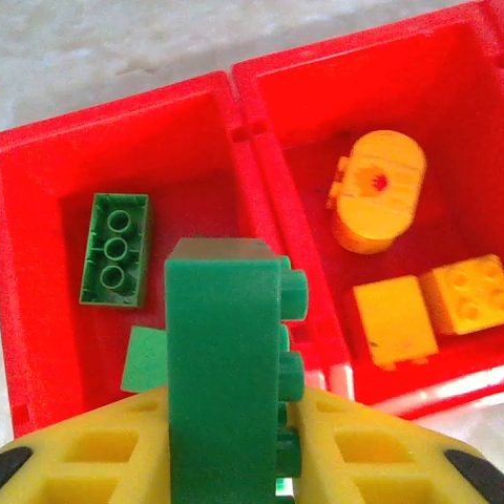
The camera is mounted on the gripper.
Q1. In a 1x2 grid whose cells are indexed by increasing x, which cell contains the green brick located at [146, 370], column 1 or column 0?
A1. column 0

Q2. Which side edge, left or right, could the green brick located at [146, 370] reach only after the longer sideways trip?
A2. right

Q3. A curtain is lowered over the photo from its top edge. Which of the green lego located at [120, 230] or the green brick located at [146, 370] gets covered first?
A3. the green lego

